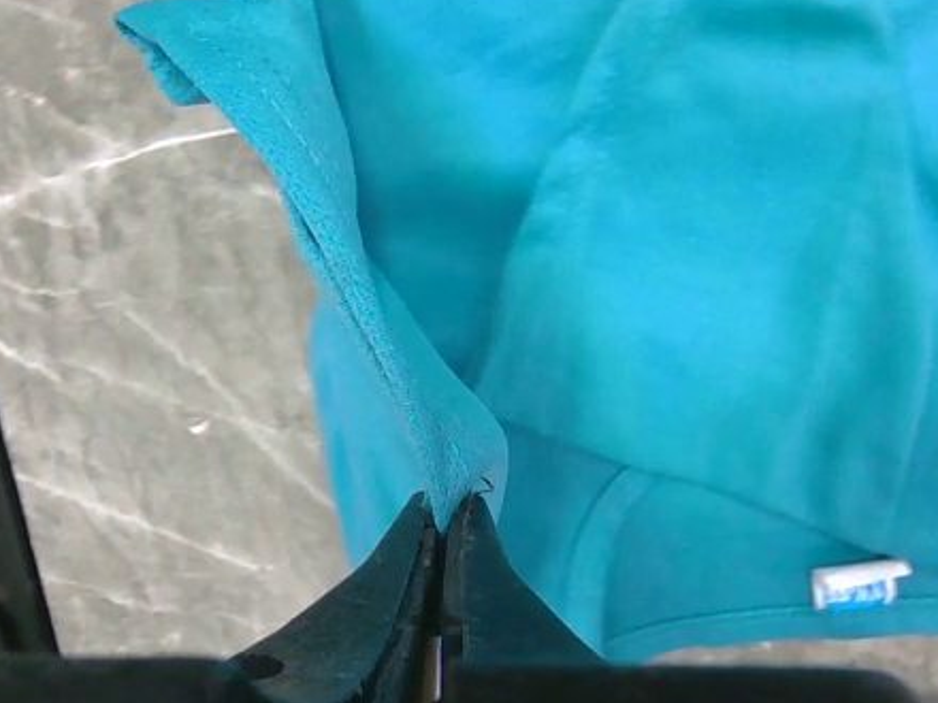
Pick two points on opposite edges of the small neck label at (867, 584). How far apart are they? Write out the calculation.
True span ~ 2.8 cm
Edge pixels: (811, 592), (902, 580)
Apparent span = sqrt((902 - 811)**2 + (592 - 580)**2) = 92 px
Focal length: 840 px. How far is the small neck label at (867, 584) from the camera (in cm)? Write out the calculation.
Depth = focal length * true span / apparent span = 840 * 2.8 / 92 = 25.6 cm
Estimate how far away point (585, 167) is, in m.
0.235
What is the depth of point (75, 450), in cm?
29.1
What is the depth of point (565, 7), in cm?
22.2
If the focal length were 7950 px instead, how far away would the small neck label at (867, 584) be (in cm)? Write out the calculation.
Depth = focal length * true span / apparent span = 7950 * 2.8 / 92 = 242.0 cm
